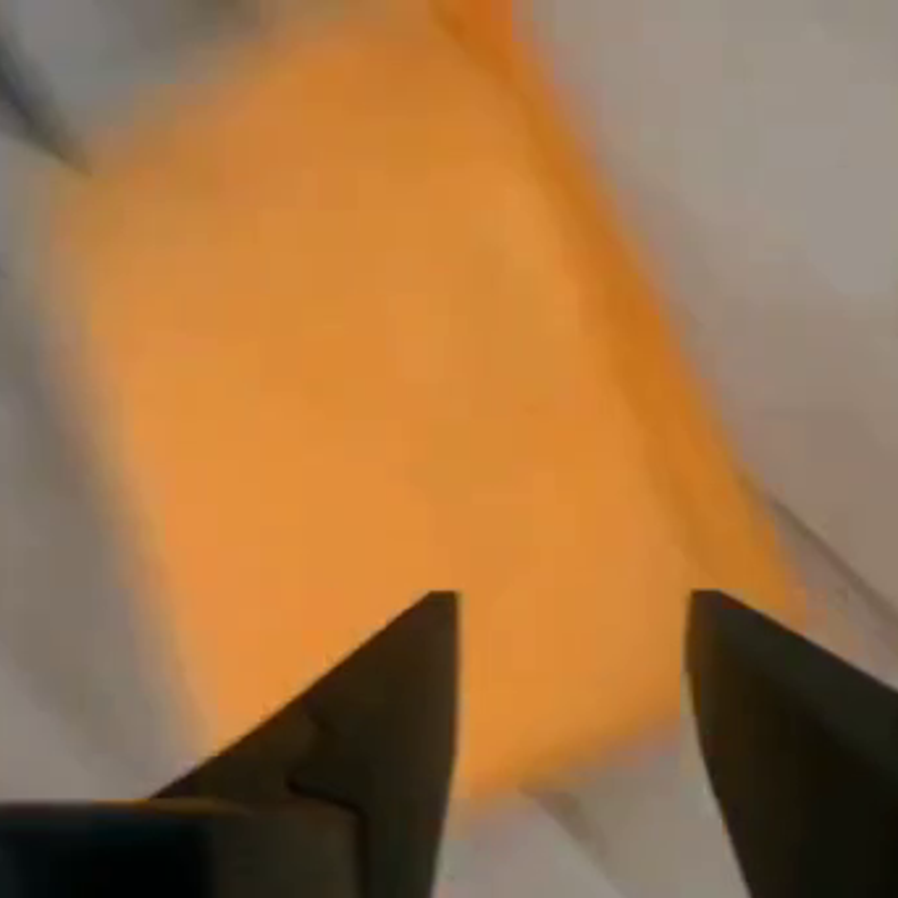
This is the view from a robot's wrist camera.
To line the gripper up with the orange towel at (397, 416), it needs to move 4.0 centimetres to the left.
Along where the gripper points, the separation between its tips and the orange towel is 12.0 centimetres.
